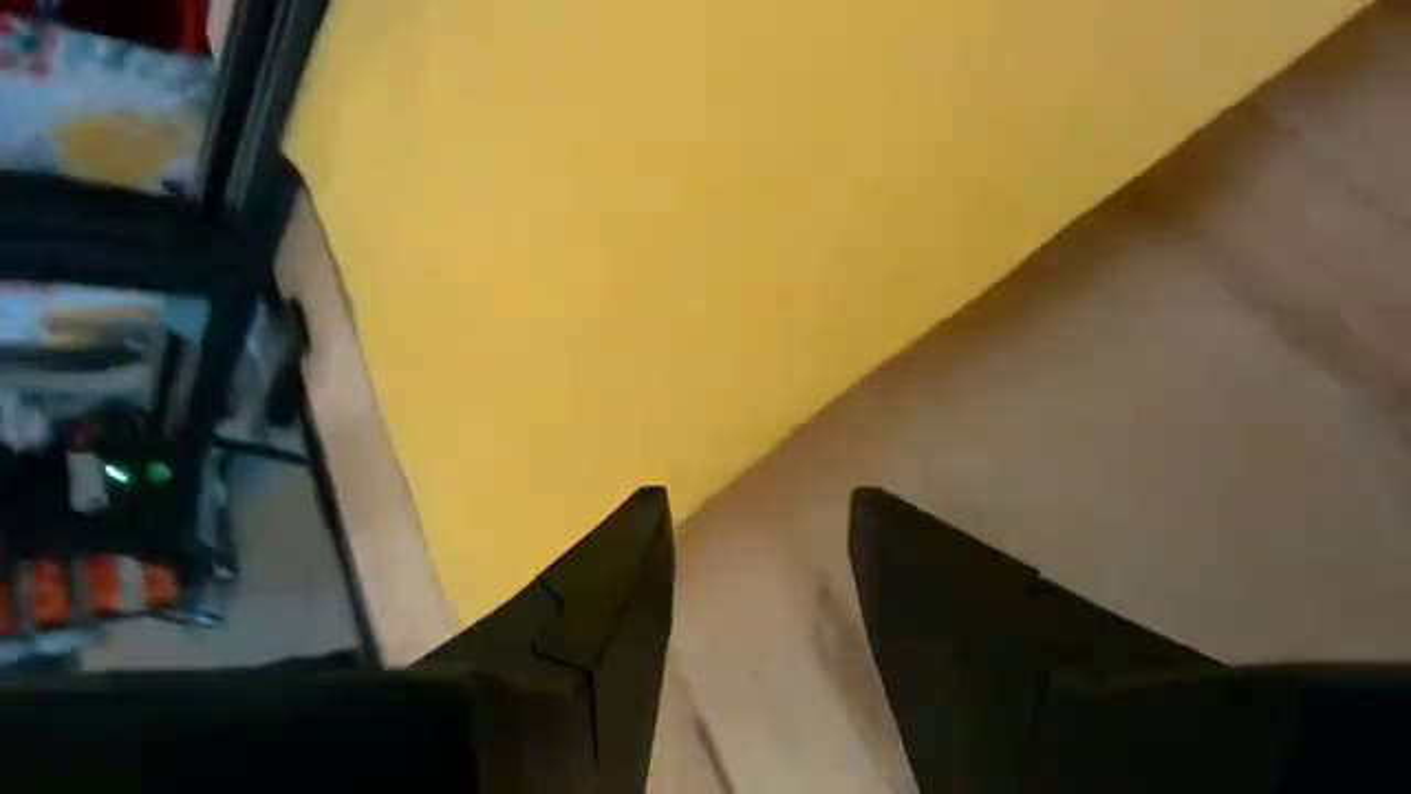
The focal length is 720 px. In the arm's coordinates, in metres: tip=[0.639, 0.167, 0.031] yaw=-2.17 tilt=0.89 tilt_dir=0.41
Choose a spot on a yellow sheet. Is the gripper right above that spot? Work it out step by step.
Yellow sheet: at (669, 199)
Spot straight below the gripper: (842, 517)
Offset right in the picture ≈ -0.035 m
Offset up in the picture ≈ 0.061 m
Picture right, in the arm's axes = (cos(yaw), sin(yaw)) = (cos(-2.17), sin(-2.17)) = (-0.564, -0.826)
Picture up, in the arm's axes = (-sin(yaw), cos(yaw)) = (0.826, -0.564)
Move = offset right × picture right + offset up × picture up = -0.035 × (-0.564, -0.826) + 0.061 × (0.826, -0.564) = (0.070, -0.005) m
New position = tip + move = (0.639, 0.167) + (0.070, -0.005) = (0.709, 0.162) m
Length of the move = √(0.070² + (-0.005)²) = 0.070 m
Lined up (within 0.02 m)? 0.070 ≥ 0.02, so no
